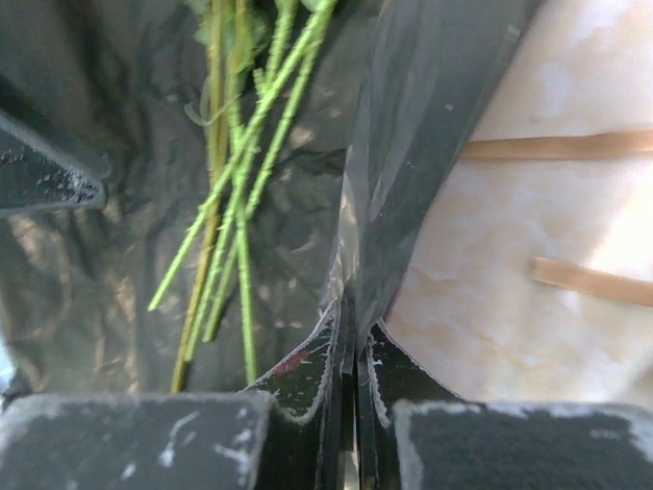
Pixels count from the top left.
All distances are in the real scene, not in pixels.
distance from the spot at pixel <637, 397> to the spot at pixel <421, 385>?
It's about 5.8 inches.

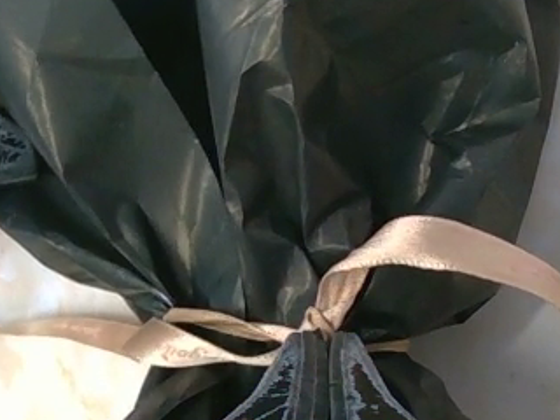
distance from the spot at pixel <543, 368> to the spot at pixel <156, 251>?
It's about 3.8 inches.

